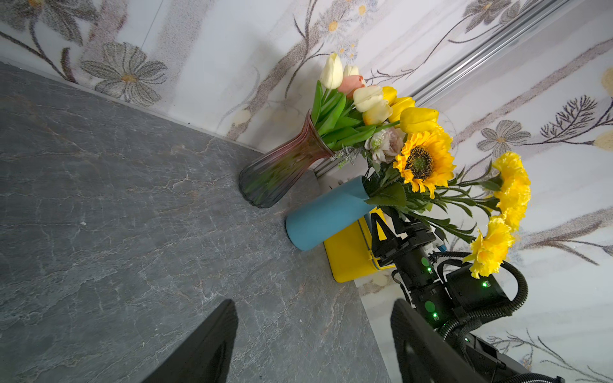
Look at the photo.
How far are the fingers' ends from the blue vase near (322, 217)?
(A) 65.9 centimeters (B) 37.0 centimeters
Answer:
B
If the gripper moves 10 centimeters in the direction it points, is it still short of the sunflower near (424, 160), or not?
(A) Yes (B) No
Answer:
A
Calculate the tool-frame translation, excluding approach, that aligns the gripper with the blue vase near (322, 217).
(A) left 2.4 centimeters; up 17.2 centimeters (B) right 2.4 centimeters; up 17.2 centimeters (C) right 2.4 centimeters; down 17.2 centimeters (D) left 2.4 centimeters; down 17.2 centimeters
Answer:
C
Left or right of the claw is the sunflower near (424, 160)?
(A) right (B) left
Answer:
A
